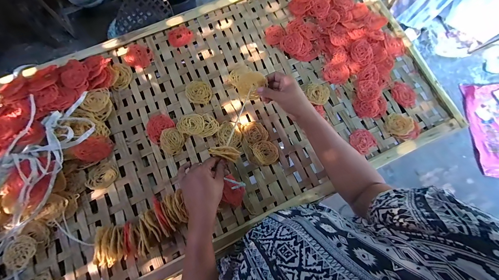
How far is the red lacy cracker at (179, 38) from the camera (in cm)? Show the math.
Edge pixels: (168, 41), (192, 31)
Real size ≈ 7.0 cm
Size in pixels = √((192 - 168)² + (41 - 31)²) = 26 px
Focal length ≈ 210 px
Distance = focal length × real size / size in pixels = 210 × 7.0 / 26 = 56.5 cm
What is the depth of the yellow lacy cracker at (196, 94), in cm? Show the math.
Edge pixels: (185, 92), (212, 92)
Real size ≈ 6.9 cm
Size in pixels = 212 - 185 = 27 px
Distance = focal length × real size / size in pixels = 210 × 6.9 / 27 = 53.7 cm
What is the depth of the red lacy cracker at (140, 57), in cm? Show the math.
Edge pixels: (124, 56), (153, 56)
Real size ≈ 7.7 cm
Size in pixels = 153 - 124 = 29 px
Distance = focal length × real size / size in pixels = 210 × 7.7 / 29 = 55.8 cm
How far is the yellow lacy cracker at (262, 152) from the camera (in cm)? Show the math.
Edge pixels: (259, 140), (271, 164)
Real size ≈ 6.3 cm
Size in pixels = √((271 - 259)² + (164 - 140)²) = 27 px
Distance = focal length × real size / size in pixels = 210 × 6.3 / 27 = 49.0 cm
